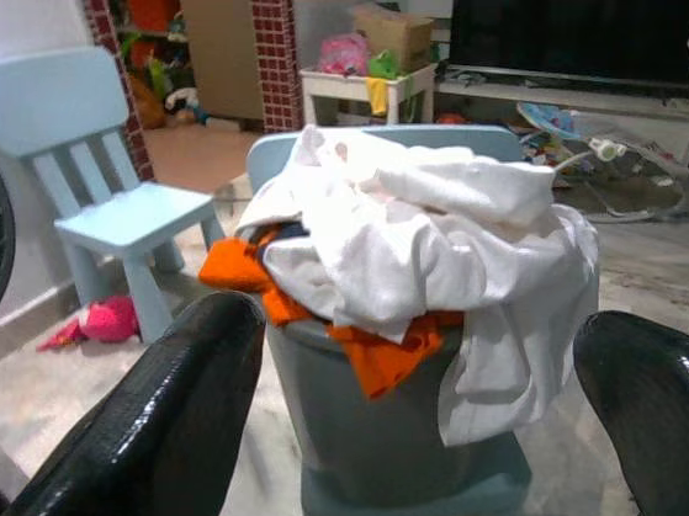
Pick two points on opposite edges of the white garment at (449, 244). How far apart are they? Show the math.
True span: about 16.4 cm
Edge pixels: (368, 330), (525, 164)
Span in the image = sqrt((525 - 368)^2 + (330 - 164)^2) = 228 px
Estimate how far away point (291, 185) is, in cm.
52.8
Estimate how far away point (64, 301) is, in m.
1.408
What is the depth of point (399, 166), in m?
0.377
